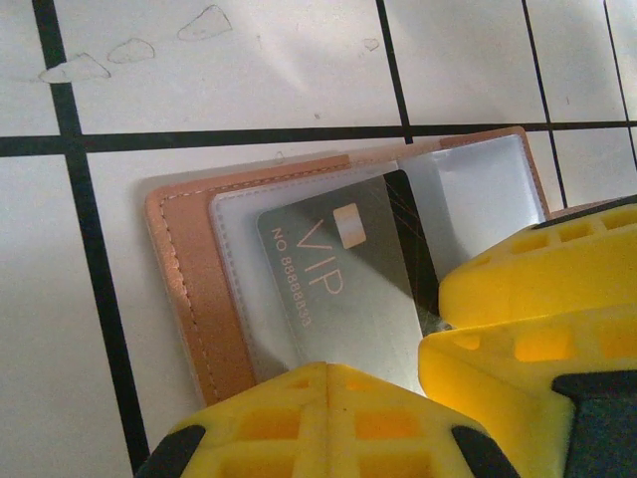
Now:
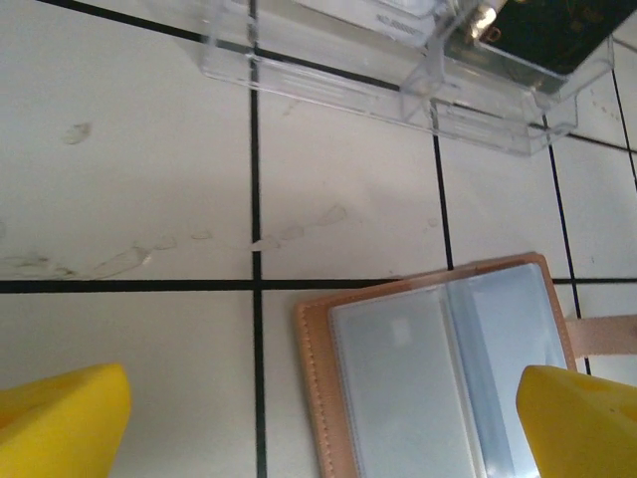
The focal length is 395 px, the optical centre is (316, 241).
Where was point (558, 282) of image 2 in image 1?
[533, 128]
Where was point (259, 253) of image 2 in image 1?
[67, 86]
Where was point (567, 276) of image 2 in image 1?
[543, 120]
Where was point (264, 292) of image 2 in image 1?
[87, 156]
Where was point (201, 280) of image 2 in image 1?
out of view
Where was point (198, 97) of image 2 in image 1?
out of view
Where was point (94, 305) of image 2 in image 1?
out of view
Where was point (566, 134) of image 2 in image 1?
out of view
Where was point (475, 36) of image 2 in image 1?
out of view
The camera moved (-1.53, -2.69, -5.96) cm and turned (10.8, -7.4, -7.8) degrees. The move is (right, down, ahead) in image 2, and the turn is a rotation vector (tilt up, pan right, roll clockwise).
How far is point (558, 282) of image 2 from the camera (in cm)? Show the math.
Match in image 1: (533, 128)
Lens distortion: small
Corrected for the turn = (533, 128) rotated by (-10.8, 7.4, 7.8) degrees = (606, 234)
Disparity in x = 606 − 558 = 48 px
Pixels from centre = 606 − 316 = 290 px
Depth = (focal length × move right − pixels from centre × move ahead) ÷ disparity = (395 × (-1.53) − 290 × (-5.96)) ÷ 48 = (-604.35 − (-1728.4)) ÷ 48 = 1124.05 ÷ 48 = 23.4 cm
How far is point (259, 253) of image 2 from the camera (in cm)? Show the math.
Match in image 1: (67, 86)
Lens distortion: small
Corrected for the turn = (67, 86) rotated by (-10.8, 7.4, 7.8) degrees = (160, 149)
Disparity in y = 149 − 253 = -104 px
Pixels from centre = 149 − 241 = -92 px
Depth = (focal length × move down − pixels from centre × move ahead) ÷ disparity = (395 × (-2.69) − (-92) × (-5.96)) ÷ (-104) = (-1062.55 − 548.32) ÷ (-104) = -1610.87 ÷ (-104) = 15.5 cm
